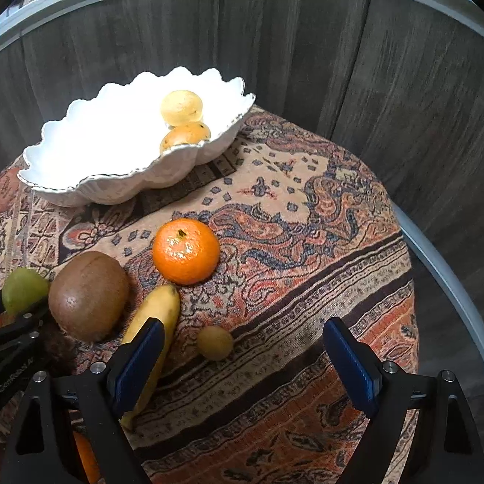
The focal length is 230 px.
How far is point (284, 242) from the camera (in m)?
0.188
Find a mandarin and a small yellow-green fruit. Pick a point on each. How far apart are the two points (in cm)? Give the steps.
Mandarin: pixel (186, 250), depth ≈ 14.2 cm
Small yellow-green fruit: pixel (215, 343), depth ≈ 12.9 cm
Difference across the image ≈ 5.8 cm
Depth difference = 14.2 − 12.9 = 1.3 cm
Straight-line distance = √(difference across the image² + depth difference²) = √(5.8² + 1.3²) = 5.9 cm
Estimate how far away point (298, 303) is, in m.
0.161
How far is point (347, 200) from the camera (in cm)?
21.9
